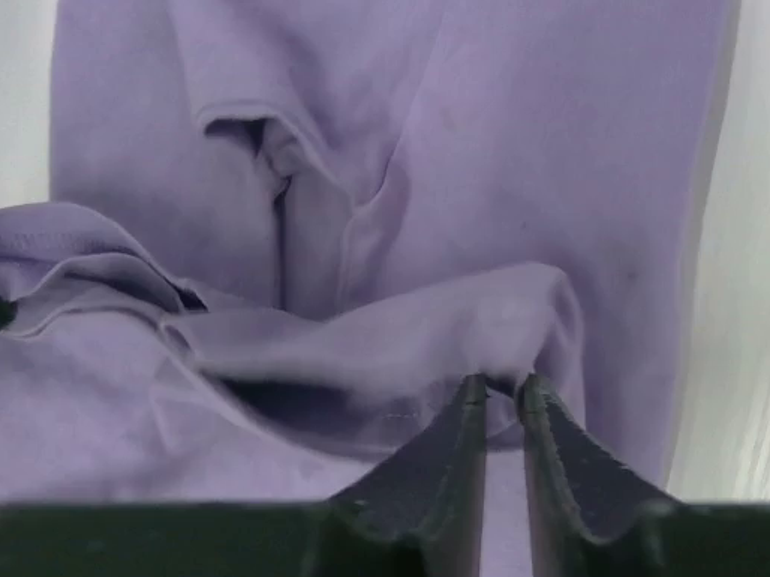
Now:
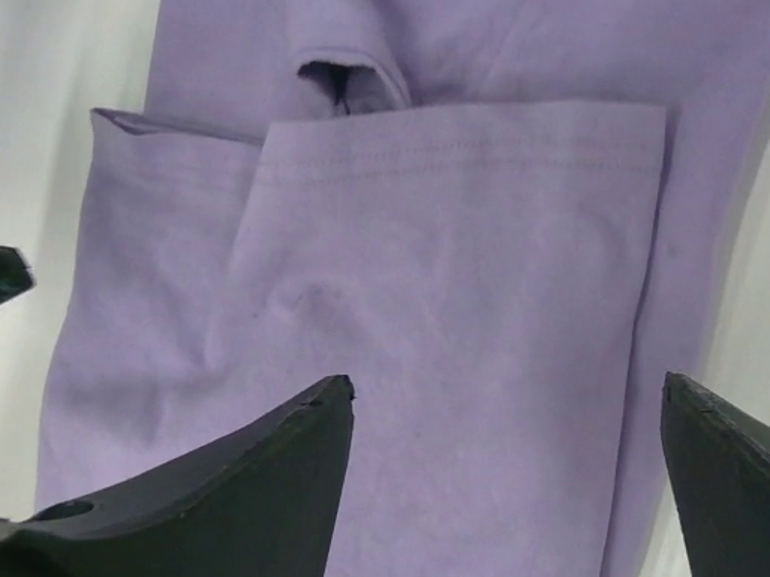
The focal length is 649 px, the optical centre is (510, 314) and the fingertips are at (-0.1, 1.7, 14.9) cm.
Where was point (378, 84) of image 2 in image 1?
[294, 132]
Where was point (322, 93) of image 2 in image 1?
[238, 147]
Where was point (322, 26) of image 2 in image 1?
[221, 79]
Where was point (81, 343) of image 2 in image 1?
[11, 456]
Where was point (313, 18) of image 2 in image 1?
[211, 72]
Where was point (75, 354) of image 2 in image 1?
[8, 467]
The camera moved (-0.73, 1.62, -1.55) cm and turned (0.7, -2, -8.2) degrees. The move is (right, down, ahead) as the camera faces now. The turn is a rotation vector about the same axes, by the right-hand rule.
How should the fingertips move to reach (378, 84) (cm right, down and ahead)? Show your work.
Match in image 1: (294, 132)
Lens distortion: small
Without the rotation = (294, 132) rotated by (-0.7, 2, 8.2) degrees = (347, 115)
Disparity in x = 347 - 378 = -31 px
Pixels from centre = 347 - 510 = -163 px
Depth = (focal length × move right - pixels from centre × move ahead) / disparity = (649 × (-0.73) - (-163) × (-1.55)) / (-31) = (-473.77 - 252.65) / (-31) = -726.42 / (-31) = 23.4 cm
Right of the camera = (x - centre x) × depth / focal length = (378 - 510) × 23.4 / 649 = -4.8 cm
Down from the camera = (y - centre y) × depth / focal length = (84 - 314) × 23.4 / 649 = -8.3 cm
Offset = (right, down, depth) - fingertips = (-4.8, -8.3, 23.4) - (-0.1, 1.7, 14.9) = (-4.7, -10.0, 8.5) cm
Is that point where the fingertips would close? no
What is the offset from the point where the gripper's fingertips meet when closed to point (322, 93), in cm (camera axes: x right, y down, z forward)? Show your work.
Match in image 1: (238, 147)
Lens distortion: small
Without the rotation = (238, 147) rotated by (-0.7, 2, 8.2) degrees = (290, 123)
Disparity in x = 290 - 322 = -32 px
Pixels from centre = 290 - 510 = -220 px
Depth = (focal length × move right - pixels from centre × move ahead) / disparity = (649 × (-0.73) - (-220) × (-1.55)) / (-32) = (-473.77 - 341) / (-32) = -814.77 / (-32) = 25.5 cm
Right of the camera = (x - centre x) × depth / focal length = (322 - 510) × 25.5 / 649 = -7.4 cm
Down from the camera = (y - centre y) × depth / focal length = (93 - 314) × 25.5 / 649 = -8.7 cm
Offset = (right, down, depth) - fingertips = (-7.4, -8.7, 25.5) - (-0.1, 1.7, 14.9) = (-7.3, -10.4, 10.6) cm
Is that point where the fingertips would close? no
